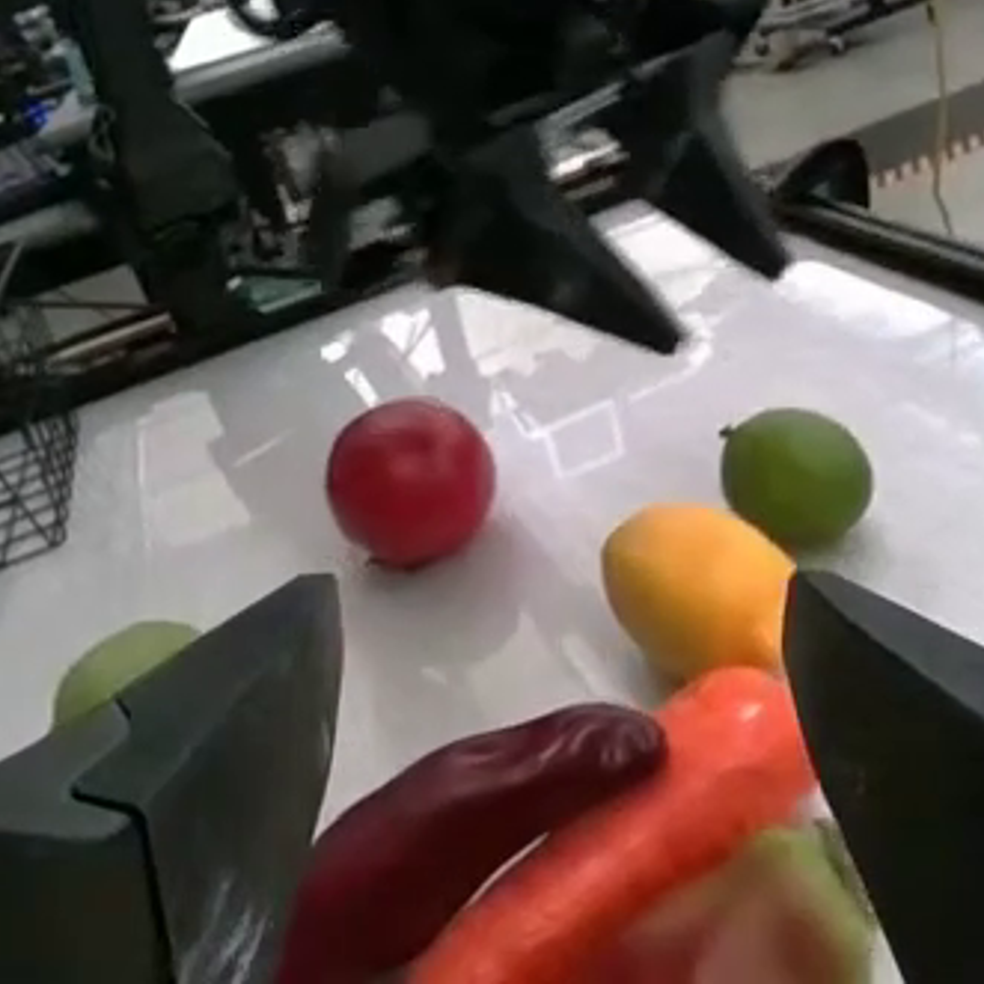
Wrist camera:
- Up or down relative to the camera picture to get the arm pointing at the dark red pepper?
A: up
B: down
- B: down
- How far does the TCP still need to travel forward to reach the level of the dark red pepper?
A: 5.0 centimetres
B: 2.9 centimetres
C: 8.6 centimetres
D: 1.7 centimetres
- C: 8.6 centimetres
- Teleop check: in the wrist view, should I jog up or down to line up with the carrot, and how far?
A: 12.4 centimetres down
B: 12.4 centimetres up
- A: 12.4 centimetres down
- how far till the fingertips are even with the carrot
A: 16.3 centimetres
B: 8.0 centimetres
C: 33.3 centimetres
- B: 8.0 centimetres
